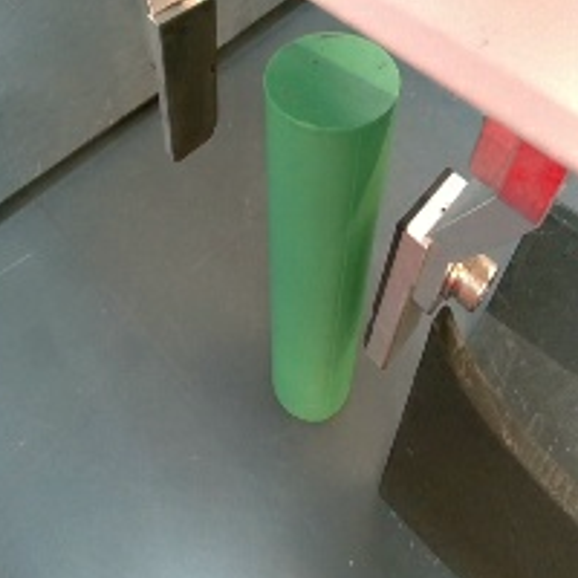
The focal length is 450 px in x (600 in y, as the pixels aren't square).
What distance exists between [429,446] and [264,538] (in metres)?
0.06

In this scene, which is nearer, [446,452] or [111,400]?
[446,452]

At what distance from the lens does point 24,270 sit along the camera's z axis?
0.21 metres

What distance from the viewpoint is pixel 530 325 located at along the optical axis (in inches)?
7.41

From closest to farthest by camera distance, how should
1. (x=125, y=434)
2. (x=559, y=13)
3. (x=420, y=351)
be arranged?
1. (x=559, y=13)
2. (x=125, y=434)
3. (x=420, y=351)

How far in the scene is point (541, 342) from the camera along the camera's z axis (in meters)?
0.19

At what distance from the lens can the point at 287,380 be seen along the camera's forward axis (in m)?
0.17

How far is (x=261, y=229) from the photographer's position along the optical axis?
0.23 meters

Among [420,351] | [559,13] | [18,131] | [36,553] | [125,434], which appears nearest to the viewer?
[559,13]

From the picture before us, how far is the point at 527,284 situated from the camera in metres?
0.19

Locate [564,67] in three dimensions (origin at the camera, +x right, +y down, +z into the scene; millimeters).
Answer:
(36, -22, 63)

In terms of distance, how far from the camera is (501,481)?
11.4cm

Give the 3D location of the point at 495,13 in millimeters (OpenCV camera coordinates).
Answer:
(28, -29, 66)

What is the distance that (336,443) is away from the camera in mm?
173

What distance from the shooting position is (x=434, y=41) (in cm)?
7.0

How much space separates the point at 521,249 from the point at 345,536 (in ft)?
0.36

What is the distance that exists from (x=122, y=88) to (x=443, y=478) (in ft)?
0.77

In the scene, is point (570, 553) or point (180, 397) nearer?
point (570, 553)

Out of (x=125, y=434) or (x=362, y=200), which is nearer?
(x=362, y=200)

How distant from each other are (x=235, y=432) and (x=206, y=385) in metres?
0.02

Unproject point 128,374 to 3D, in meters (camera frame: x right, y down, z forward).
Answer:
(-0.068, 0.027, 0.186)

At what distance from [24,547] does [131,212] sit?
0.13m

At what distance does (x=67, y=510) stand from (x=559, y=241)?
0.658ft
